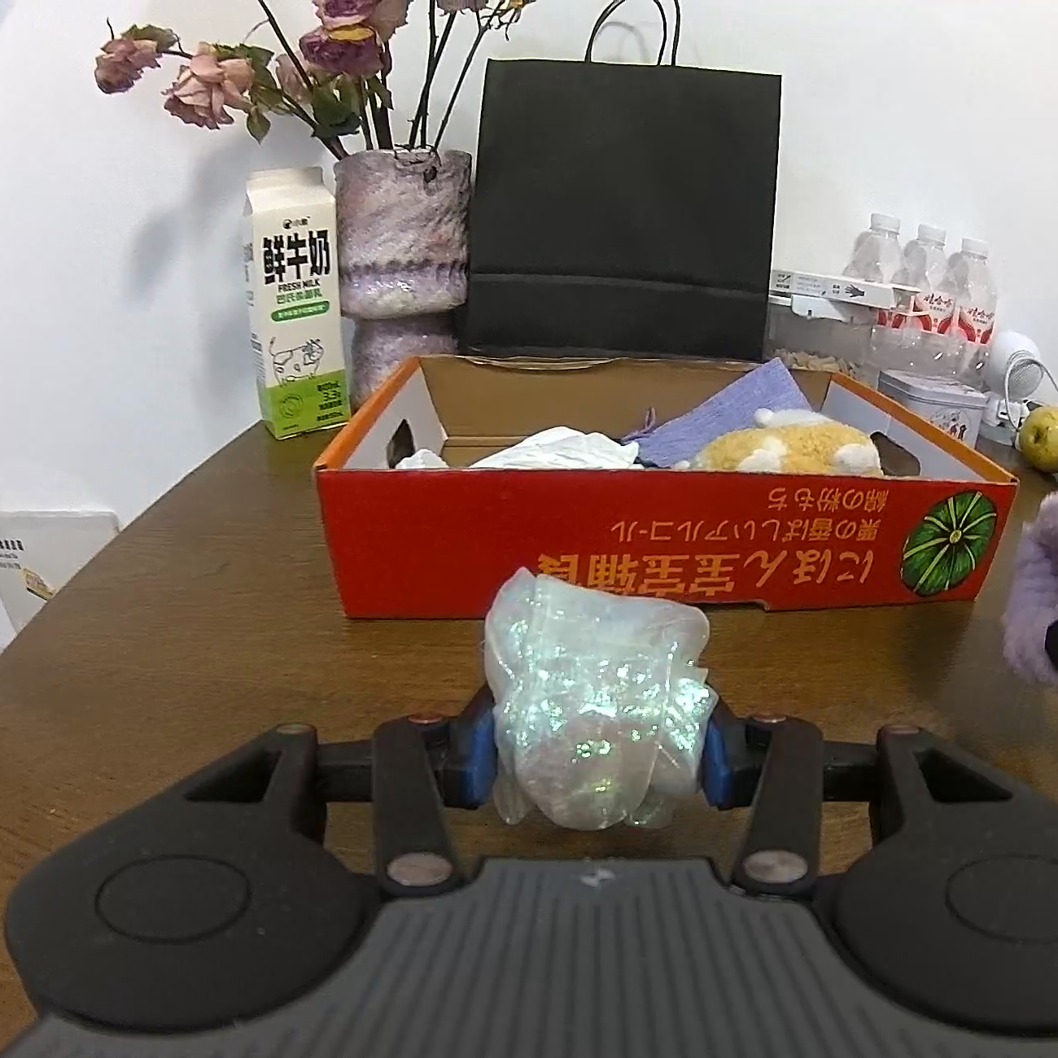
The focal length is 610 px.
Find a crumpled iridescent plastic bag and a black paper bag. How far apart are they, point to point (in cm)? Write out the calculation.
Crumpled iridescent plastic bag: pixel (597, 699), depth ≈ 12.3 cm
Black paper bag: pixel (622, 216), depth ≈ 44.8 cm
Gap across the image ≈ 30.1 cm
Depth gap = 44.8 - 12.3 = 32.5 cm
Total distance = √(gap across the image² + depth gap²) = √(30.1² + 32.5²) = 44.3 cm
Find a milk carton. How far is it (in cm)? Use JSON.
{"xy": [293, 305], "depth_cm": 42.1}
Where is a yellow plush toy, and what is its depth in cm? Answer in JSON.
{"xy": [789, 448], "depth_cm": 28.5}
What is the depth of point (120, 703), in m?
0.186
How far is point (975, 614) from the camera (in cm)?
27.4
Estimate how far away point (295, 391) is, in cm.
45.2
